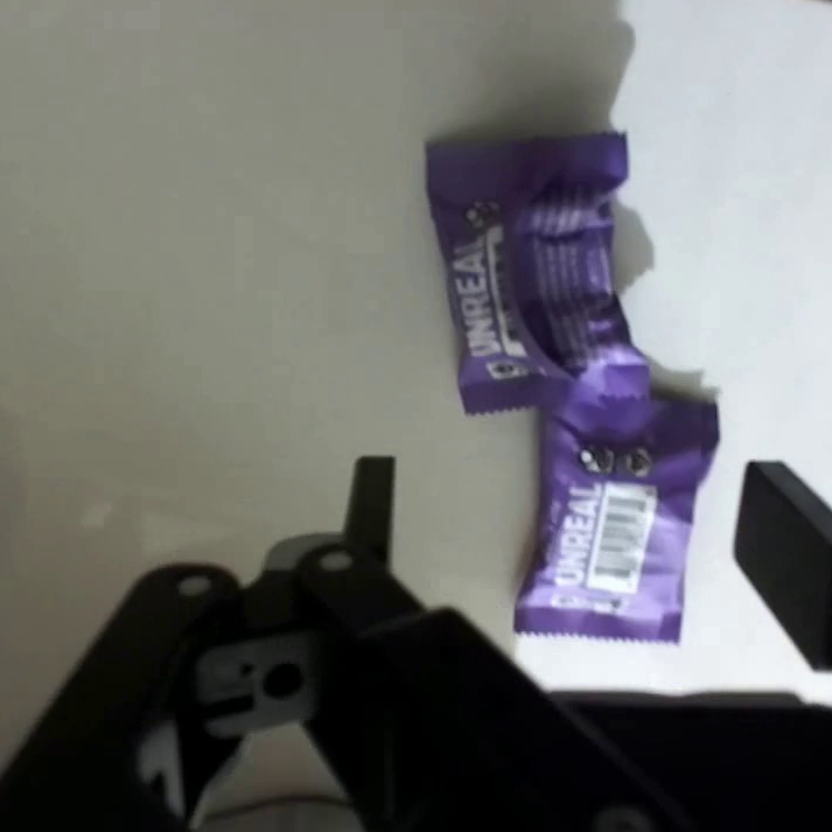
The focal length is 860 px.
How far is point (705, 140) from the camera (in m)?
0.206
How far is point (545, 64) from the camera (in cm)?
20.0
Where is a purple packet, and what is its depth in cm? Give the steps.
Position in the image: (628, 448)
Opposite edges: (541, 508), (691, 528)
Apparent size = √((691 − 541)² + (528 − 508)²) = 151 px
Physical size ≈ 4.0 cm
Depth = focal length × physical size ÷ apparent size = 860 × 4.0 ÷ 151 = 22.8 cm
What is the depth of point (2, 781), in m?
0.082
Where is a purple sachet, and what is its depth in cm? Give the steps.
Position in the image: (519, 194)
Opposite edges: (524, 141), (551, 401)
Apparent size = √((551 − 524)² + (401 − 141)²) = 261 px
Physical size ≈ 6.4 cm
Depth = focal length × physical size ÷ apparent size = 860 × 6.4 ÷ 261 = 21.1 cm
